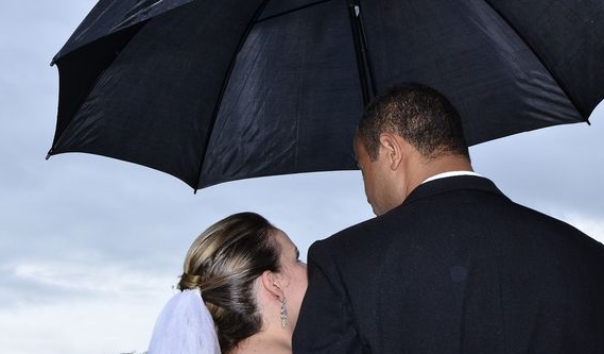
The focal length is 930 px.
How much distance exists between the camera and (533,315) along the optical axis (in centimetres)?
237

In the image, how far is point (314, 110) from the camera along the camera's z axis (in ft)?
18.0

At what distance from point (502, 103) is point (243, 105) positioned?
148cm

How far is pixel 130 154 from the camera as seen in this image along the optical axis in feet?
17.0

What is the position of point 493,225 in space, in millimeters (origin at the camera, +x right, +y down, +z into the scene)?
(503, 129, 2458)

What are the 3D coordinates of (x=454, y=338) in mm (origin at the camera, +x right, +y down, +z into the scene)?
(387, 408, 2348)

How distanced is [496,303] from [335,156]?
10.5 feet

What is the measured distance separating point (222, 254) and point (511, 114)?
2.27 metres

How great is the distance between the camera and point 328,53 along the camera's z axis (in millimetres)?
5353

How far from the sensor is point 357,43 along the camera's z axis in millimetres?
5178

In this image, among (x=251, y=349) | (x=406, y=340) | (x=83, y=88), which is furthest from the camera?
(x=83, y=88)

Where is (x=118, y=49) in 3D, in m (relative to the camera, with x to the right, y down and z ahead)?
(-0.95, -0.66, 4.83)

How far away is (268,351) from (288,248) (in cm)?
45

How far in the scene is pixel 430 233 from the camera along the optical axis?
2.44 metres

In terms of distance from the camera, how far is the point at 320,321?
238 centimetres

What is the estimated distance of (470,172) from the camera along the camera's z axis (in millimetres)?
2628

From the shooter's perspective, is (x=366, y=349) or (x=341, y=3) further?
(x=341, y=3)

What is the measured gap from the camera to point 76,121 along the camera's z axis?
4928 millimetres

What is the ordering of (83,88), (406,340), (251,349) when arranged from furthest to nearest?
(83,88)
(251,349)
(406,340)

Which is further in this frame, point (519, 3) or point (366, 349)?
point (519, 3)

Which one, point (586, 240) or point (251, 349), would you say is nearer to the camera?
point (586, 240)

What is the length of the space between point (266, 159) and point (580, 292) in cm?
323

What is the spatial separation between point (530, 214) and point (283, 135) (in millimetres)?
3112
